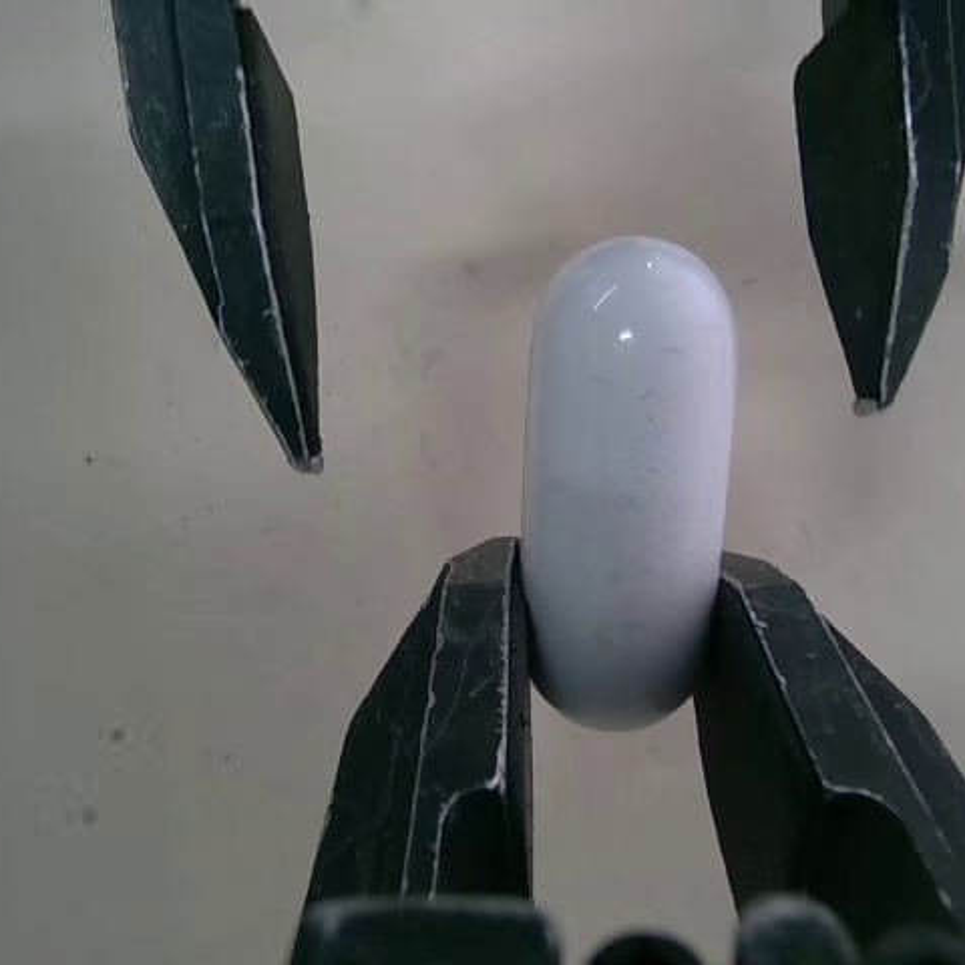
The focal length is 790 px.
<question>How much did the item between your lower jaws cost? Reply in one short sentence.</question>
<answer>I can't tell its price from a photo.</answer>
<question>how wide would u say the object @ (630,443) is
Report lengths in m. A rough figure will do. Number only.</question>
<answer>0.02</answer>
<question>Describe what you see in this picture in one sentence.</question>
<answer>A glossy white capsule-shaped object is between two scuffed black gripper jaws, with two more dark pointed tips above and a pale, slightly marked surface behind.</answer>
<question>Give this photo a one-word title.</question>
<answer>Grasp</answer>
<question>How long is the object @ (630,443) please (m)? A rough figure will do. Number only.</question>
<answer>0.05</answer>
